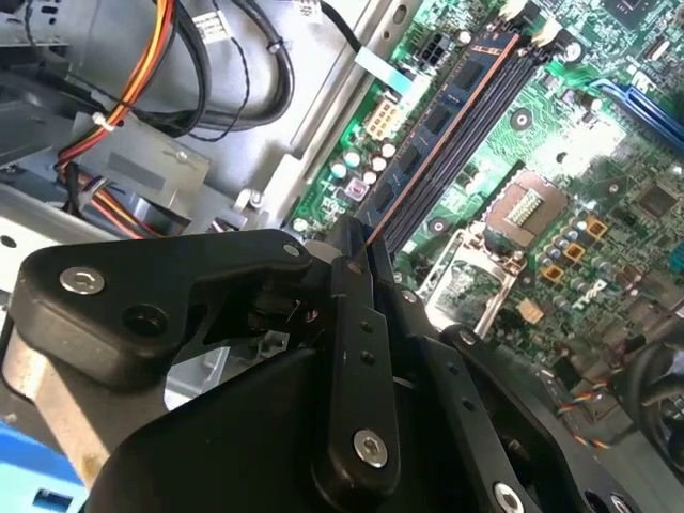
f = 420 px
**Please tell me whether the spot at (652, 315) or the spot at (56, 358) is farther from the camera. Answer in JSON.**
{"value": "spot at (652, 315)"}

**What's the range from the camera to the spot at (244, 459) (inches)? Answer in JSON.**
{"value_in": 2.4}

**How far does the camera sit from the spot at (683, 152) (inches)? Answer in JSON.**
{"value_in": 9.5}

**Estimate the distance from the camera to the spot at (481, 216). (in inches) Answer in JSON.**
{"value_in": 10.1}

